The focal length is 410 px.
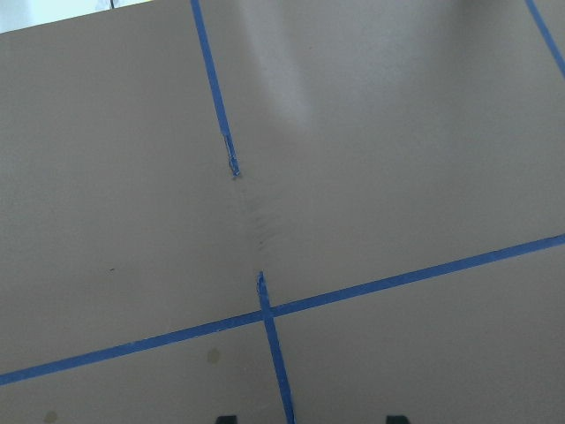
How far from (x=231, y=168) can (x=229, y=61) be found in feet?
0.419

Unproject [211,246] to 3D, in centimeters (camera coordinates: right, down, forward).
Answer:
(-7.2, 3.3, 41.2)

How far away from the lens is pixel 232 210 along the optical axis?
42.1 centimetres

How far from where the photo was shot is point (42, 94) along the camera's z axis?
1.500ft

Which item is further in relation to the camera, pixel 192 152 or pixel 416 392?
pixel 192 152

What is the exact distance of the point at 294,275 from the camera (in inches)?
15.92

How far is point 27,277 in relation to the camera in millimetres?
408

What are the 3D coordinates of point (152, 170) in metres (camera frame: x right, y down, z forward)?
(-0.138, -0.047, 0.433)

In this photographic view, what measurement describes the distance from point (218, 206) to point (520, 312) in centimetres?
31.2

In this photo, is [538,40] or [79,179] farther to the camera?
[538,40]

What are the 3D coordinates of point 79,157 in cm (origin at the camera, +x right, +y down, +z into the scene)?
(-21.7, -6.1, 43.8)

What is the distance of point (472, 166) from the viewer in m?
0.427

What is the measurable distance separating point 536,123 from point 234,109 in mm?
324

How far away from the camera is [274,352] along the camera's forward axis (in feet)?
1.270

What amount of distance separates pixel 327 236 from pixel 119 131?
0.251m

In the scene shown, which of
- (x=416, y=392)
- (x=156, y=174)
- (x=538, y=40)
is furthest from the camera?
(x=538, y=40)

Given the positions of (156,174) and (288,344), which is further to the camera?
(156,174)

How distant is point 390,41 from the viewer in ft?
1.527

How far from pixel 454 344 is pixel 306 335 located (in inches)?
5.45

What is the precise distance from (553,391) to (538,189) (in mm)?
194

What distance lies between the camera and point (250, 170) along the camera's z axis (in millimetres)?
431

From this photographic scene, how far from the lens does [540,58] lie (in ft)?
1.496

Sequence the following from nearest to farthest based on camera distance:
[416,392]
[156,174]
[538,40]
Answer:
[416,392] → [156,174] → [538,40]
